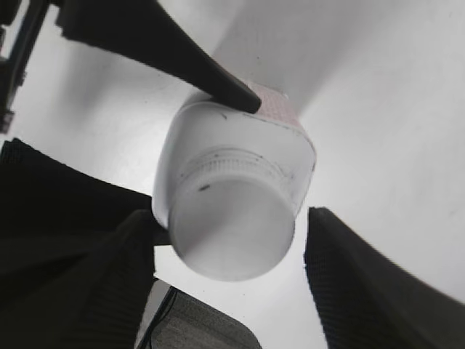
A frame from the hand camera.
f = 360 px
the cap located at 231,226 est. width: 3.6 cm
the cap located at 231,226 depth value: 10.5 cm
